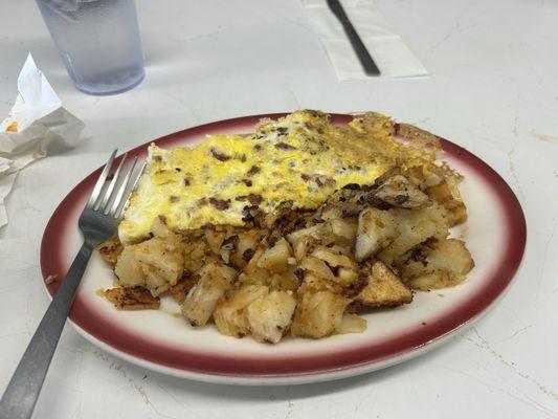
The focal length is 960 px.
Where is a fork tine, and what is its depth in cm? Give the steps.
Pixel: (121, 192)
Endpoints: (111, 216), (136, 156)
Span in pixels = sqrt((136 - 111)^2 + (216 - 156)^2) = 65 px
Actual span: about 4.3 cm
Distance = focal length * actual span / span in pixels = 960 * 4.3 / 65 = 63.5 cm
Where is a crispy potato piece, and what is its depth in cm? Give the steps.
Pixel: (437, 264)
Endpoints: (401, 273), (470, 256)
Span in pixels = sqrt((470 - 401)^2 + (273 - 256)^2) = 71 px
Actual span: about 4.2 cm
Distance = focal length * actual span / span in pixels = 960 * 4.2 / 71 = 56.8 cm
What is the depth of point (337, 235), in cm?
57.5
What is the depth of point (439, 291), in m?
0.560
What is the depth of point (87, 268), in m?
0.593
